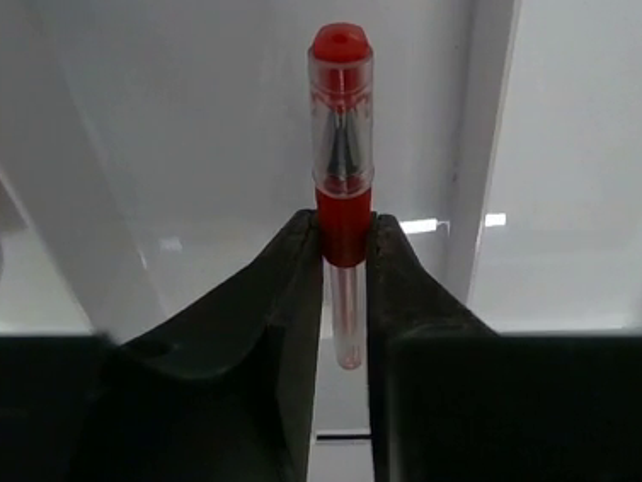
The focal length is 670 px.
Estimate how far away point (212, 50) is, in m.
0.160
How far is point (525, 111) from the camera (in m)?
0.177
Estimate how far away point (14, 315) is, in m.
0.232
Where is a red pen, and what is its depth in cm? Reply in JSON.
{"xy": [339, 57], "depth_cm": 11.0}
